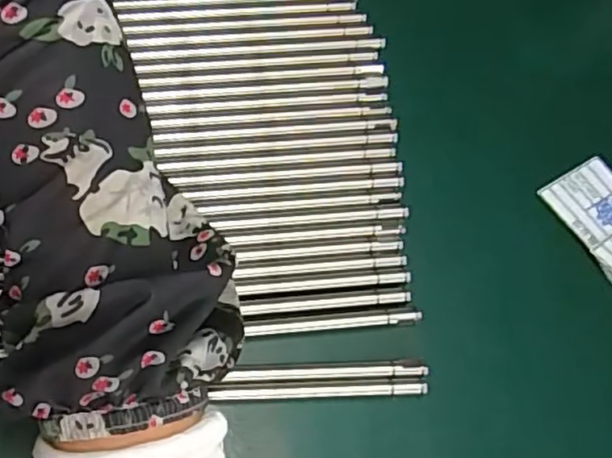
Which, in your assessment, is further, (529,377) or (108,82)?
(529,377)

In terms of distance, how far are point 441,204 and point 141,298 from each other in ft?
0.577

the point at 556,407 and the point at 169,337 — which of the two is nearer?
the point at 169,337

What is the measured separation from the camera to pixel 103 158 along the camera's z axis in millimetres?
212

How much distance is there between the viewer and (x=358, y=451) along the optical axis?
284 millimetres

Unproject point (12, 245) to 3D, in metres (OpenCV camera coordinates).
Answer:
(-0.099, 0.005, 0.205)

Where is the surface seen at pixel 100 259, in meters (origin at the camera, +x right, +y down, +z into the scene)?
(-0.069, 0.010, 0.208)

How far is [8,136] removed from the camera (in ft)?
0.665

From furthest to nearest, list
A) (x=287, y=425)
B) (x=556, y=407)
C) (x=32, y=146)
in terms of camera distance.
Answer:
(x=556, y=407) → (x=287, y=425) → (x=32, y=146)

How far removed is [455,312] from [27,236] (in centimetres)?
19.7

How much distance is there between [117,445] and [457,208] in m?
0.204

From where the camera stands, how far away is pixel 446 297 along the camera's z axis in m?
0.315

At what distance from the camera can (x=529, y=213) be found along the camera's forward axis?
0.347m

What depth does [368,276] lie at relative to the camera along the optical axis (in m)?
0.308

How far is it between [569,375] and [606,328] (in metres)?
0.030

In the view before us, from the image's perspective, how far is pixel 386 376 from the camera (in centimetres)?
29.1

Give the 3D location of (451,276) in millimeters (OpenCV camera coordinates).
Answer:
(65, 23, 321)

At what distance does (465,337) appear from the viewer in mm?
312

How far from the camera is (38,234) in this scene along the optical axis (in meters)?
0.203

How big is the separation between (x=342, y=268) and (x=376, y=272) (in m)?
0.016

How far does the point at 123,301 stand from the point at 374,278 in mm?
137

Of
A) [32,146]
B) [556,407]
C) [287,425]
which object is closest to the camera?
[32,146]

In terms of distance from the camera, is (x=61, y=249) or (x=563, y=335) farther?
(x=563, y=335)
